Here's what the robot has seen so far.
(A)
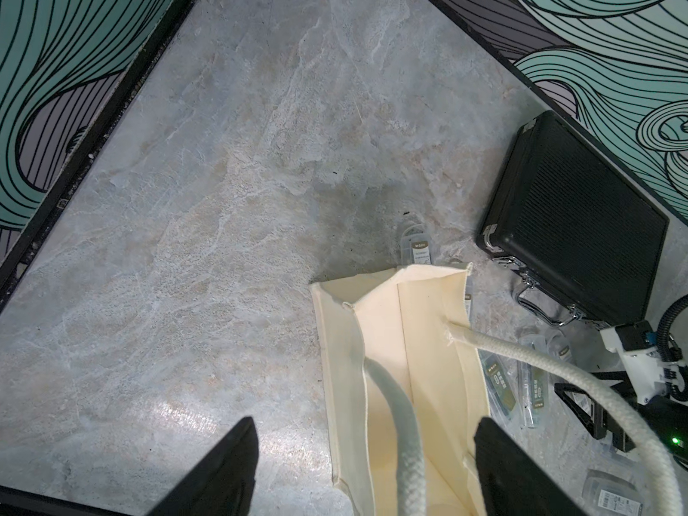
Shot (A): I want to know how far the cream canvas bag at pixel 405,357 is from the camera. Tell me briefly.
Close to 14.8 inches.
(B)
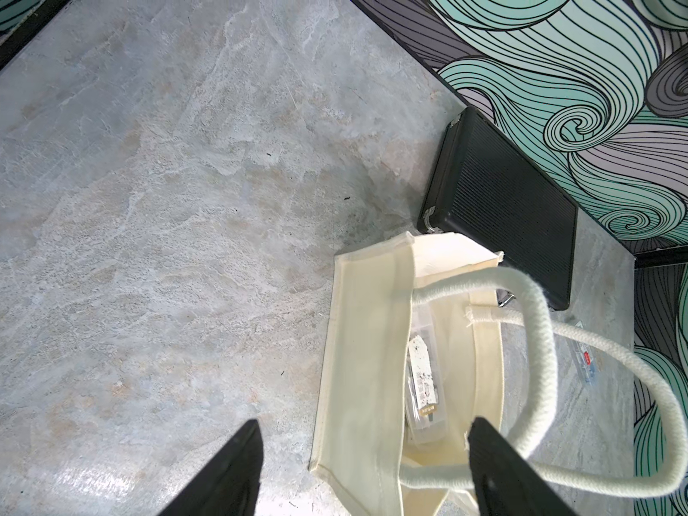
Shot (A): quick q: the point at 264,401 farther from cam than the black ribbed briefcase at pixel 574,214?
no
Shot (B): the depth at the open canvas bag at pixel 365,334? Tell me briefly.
Roughly 11.1 inches.
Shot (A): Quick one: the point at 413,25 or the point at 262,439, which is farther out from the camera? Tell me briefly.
Probably the point at 413,25.
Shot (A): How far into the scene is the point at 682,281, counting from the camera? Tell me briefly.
Somewhere near 21.6 inches.
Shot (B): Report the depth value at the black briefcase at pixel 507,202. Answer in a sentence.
I'd say 17.8 inches.
